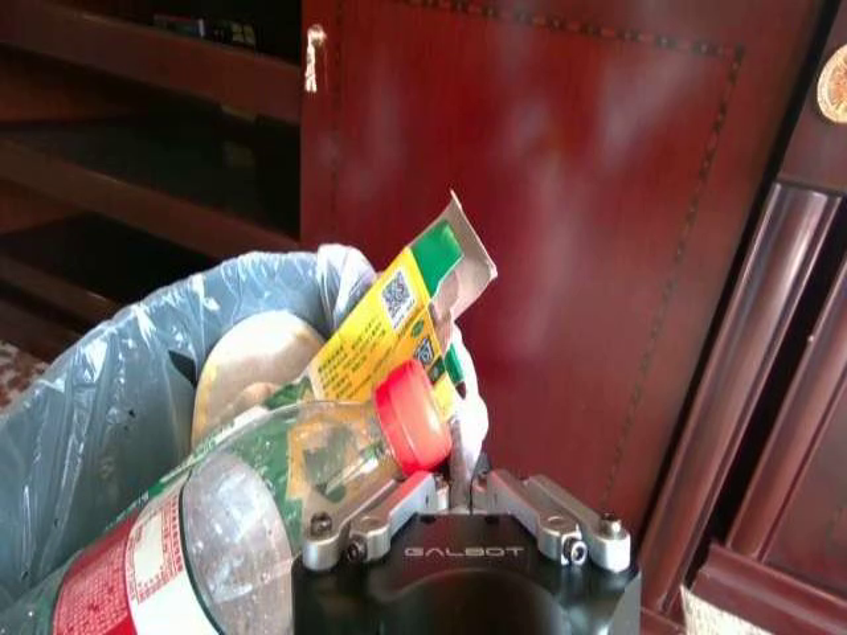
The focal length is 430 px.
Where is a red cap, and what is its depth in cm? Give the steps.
Position in the image: (416, 433)
Endpoints: (383, 429), (436, 408)
Size in the image = sqrt((436 - 383)^2 + (429 - 408)^2) = 57 px
True size: about 2.0 cm
Distance = focal length * true size / size in the image = 430 * 2.0 / 57 = 15.1 cm
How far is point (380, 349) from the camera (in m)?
0.219
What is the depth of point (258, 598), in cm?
14.3
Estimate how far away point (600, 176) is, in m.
0.397
